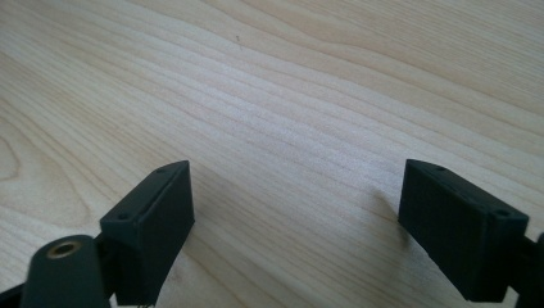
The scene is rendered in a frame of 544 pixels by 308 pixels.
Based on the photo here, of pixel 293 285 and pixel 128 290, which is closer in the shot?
pixel 128 290

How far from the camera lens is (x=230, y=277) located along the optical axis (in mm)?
95

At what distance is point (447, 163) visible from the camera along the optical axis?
0.372ft

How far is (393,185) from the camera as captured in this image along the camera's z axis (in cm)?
11.0

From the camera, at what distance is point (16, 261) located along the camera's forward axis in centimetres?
9.6

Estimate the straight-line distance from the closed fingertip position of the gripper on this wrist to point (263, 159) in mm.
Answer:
13

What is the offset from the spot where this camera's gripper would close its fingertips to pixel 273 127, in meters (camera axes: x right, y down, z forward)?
(-0.008, -0.018, 0.006)

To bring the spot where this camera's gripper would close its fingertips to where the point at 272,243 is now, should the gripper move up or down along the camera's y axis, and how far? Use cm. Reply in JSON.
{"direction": "down", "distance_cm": 2.6}

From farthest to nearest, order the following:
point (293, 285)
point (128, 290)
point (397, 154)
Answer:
1. point (397, 154)
2. point (293, 285)
3. point (128, 290)

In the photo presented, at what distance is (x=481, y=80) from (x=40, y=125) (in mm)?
199

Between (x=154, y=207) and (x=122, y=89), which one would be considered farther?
(x=122, y=89)

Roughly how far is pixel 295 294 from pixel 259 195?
0.036 meters

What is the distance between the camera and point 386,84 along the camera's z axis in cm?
12.9

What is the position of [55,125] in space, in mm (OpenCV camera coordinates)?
(-92, -12, 117)

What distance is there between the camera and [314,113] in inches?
4.80

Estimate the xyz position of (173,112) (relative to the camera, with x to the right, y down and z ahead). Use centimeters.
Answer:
(-4.2, -1.8, 12.1)

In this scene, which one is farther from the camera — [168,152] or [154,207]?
[168,152]

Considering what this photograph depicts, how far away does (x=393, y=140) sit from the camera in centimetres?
11.7

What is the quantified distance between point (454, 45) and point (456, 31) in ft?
0.034

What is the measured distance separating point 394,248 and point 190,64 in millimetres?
117

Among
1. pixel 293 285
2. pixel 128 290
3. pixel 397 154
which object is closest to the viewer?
pixel 128 290

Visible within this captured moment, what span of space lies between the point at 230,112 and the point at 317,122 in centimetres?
3.8

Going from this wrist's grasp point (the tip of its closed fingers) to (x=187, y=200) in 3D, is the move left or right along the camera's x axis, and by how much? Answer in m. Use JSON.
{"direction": "left", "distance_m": 0.035}

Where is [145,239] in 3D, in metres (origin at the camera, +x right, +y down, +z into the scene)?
(-0.027, 0.019, 0.060)

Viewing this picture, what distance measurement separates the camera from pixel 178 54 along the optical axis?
0.134 metres

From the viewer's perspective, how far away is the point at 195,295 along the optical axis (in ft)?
0.304

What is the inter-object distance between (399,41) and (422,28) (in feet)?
0.054
